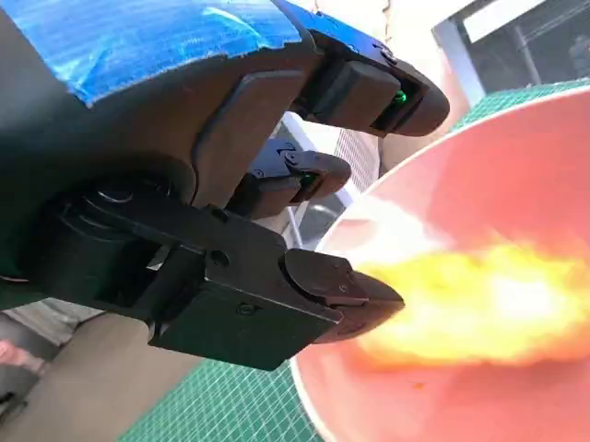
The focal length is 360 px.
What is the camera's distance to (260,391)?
0.304 m

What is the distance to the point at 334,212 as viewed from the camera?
1382 millimetres

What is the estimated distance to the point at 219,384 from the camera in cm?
34.6

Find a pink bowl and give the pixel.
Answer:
[525, 157]
